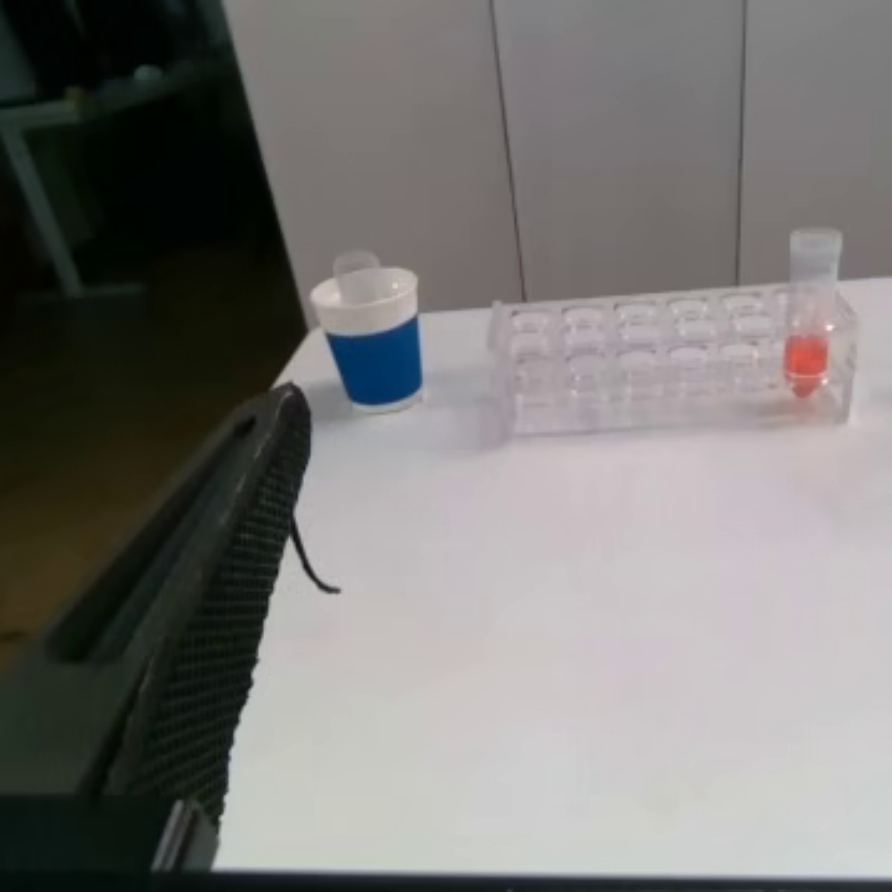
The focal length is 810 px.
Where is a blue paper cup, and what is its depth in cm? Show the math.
Pixel: (371, 331)
Endpoints: (331, 343), (418, 338)
Apparent span = √((418 - 331)² + (343 - 338)²) = 87 px
Real span ≈ 6.2 cm
Distance = focal length × real span / apparent span = 810 × 6.2 / 87 = 57.7 cm
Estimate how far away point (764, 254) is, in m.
1.420
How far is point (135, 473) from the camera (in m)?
2.093
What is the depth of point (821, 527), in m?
0.448
